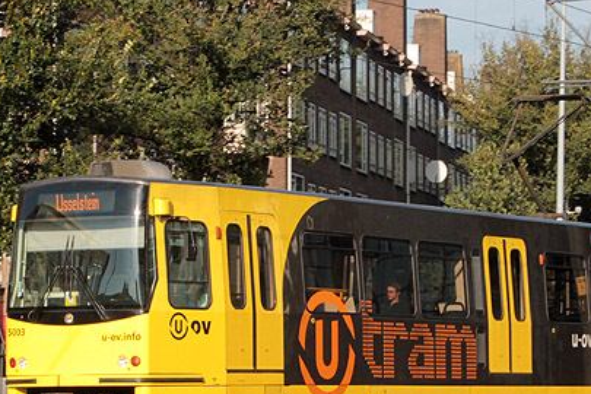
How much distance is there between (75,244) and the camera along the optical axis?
78.9ft

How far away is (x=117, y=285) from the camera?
23472mm

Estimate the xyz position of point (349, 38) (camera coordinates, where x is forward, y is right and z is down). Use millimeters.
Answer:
(72954, 2001, -5869)

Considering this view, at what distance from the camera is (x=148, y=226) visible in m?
23.5

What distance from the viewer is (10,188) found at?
39.2m

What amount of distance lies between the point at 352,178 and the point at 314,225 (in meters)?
52.3

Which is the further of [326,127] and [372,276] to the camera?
[326,127]

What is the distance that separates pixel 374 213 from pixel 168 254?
13.0 feet

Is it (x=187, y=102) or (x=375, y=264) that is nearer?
(x=375, y=264)

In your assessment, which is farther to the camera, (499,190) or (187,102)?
(499,190)

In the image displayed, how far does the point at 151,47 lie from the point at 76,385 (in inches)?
905

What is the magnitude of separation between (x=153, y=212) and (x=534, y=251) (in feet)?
26.6

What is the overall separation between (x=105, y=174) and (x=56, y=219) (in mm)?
853

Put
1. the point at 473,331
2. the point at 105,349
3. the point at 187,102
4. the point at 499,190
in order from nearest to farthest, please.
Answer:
the point at 105,349, the point at 473,331, the point at 187,102, the point at 499,190

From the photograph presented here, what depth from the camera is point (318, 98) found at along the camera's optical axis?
241ft

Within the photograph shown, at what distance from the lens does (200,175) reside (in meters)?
45.6

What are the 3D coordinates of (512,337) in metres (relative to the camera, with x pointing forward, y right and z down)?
(28.83, 3.18, 2.06)

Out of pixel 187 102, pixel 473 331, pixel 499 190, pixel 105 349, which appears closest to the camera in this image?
pixel 105 349

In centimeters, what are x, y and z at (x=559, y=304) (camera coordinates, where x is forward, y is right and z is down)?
(3002, 403, 164)

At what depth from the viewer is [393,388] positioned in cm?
2651

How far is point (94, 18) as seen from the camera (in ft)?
150

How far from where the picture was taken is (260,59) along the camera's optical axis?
45.1 metres

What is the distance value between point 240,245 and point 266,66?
21.2 m
